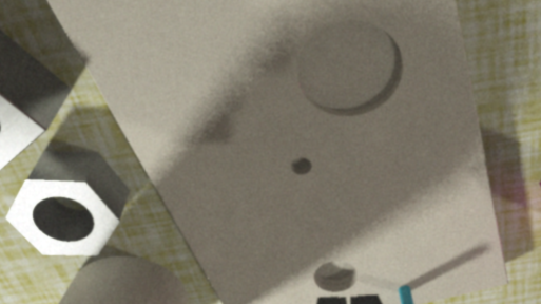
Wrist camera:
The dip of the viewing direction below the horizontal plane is 55°.
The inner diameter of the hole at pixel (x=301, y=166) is 0.7cm.
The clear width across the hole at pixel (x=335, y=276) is 1.7cm.
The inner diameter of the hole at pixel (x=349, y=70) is 3.2cm.
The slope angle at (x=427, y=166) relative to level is 0°.
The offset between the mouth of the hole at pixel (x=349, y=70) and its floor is 0.3cm.
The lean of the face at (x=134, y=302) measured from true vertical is 7°.
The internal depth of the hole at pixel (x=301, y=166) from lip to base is 0.5cm.
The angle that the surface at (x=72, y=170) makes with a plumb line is 0°.
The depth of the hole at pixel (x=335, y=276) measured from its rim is 0.6cm.
